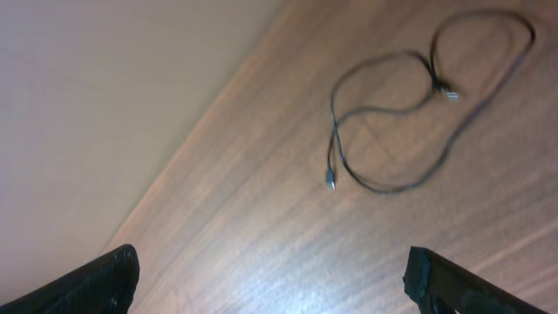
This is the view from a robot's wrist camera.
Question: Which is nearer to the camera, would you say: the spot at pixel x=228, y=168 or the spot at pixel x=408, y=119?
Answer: the spot at pixel x=408, y=119

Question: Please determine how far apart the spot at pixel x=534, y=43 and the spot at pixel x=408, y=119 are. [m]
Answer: about 0.129 m

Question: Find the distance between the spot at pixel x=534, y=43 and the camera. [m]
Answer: about 0.270 m

